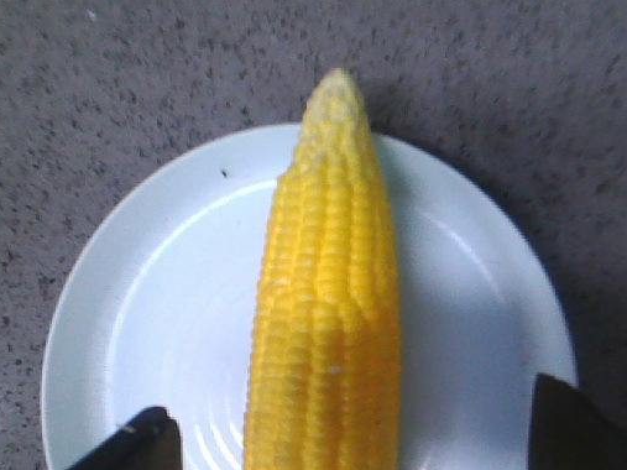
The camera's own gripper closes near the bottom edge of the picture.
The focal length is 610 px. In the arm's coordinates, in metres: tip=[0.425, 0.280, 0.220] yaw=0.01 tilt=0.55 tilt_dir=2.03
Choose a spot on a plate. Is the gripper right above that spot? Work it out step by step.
Plate: pixel (151, 325)
Going straight down, the gripper lands at: (433, 406)
Offset right in the picture ≈ -0.104 m
Offset up in the picture ≈ 0.031 m
Picture right, in the arm's axes = (cos(yaw), sin(yaw)) = (cos(0.01), sin(0.01)) = (1.000, 0.010)
Picture up, in the arm's axes = (-sin(yaw), cos(yaw)) = (-0.010, 1.000)
Move = offset right * picture right + offset up * picture up = -0.104 * (1.000, 0.010) + 0.031 * (-0.010, 1.000) = (-0.104, 0.030) m
Target = tip + move = (0.425, 0.280) + (-0.104, 0.030) = (0.321, 0.310) m
Distance to move = sqrt((-0.104)^2 + 0.030^2) = 0.108 m
Lined up (within 0.02 m)? 0.108 >= 0.02, so no
